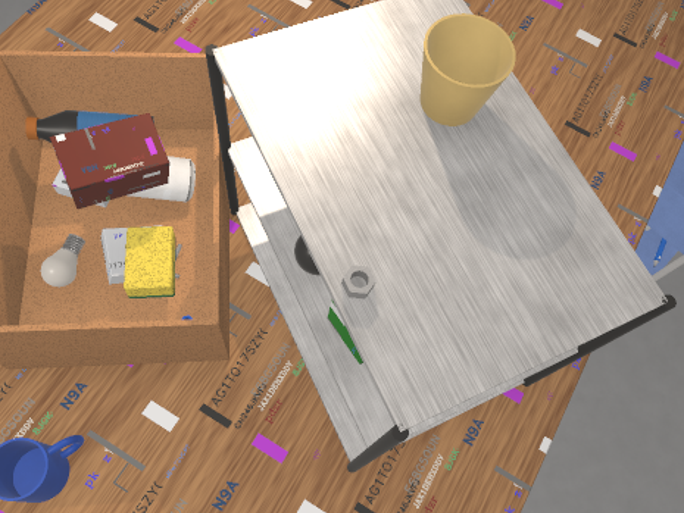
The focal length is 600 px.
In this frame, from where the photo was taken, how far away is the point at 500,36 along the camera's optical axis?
0.582m

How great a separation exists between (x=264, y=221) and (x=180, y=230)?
0.234 m

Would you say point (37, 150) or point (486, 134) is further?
point (37, 150)

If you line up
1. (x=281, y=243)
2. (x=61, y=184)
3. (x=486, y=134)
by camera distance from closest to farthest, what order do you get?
(x=486, y=134)
(x=281, y=243)
(x=61, y=184)

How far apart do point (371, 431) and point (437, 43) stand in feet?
1.345

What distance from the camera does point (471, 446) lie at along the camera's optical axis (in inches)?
33.03

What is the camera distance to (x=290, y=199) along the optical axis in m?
0.570

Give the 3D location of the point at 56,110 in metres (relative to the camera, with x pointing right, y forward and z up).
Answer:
(-0.441, 0.938, 0.224)

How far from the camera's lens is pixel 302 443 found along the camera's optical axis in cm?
81.8

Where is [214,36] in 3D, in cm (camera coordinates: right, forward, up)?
(-22.8, 109.1, 39.2)

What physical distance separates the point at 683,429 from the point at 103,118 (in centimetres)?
180.0

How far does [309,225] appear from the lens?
0.561 m

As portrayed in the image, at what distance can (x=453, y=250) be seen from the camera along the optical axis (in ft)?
1.853

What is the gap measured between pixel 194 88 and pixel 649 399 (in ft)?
5.311

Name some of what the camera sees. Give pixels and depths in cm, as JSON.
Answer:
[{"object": "cup", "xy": [467, 62], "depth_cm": 62.3}, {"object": "mug", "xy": [27, 469], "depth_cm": 76.7}, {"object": "bulb", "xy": [62, 262], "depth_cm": 84.2}, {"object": "nut", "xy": [362, 274], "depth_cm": 53.7}]

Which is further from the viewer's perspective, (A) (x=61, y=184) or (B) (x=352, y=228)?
(A) (x=61, y=184)

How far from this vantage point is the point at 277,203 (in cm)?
76.1

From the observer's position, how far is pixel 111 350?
77.0 cm
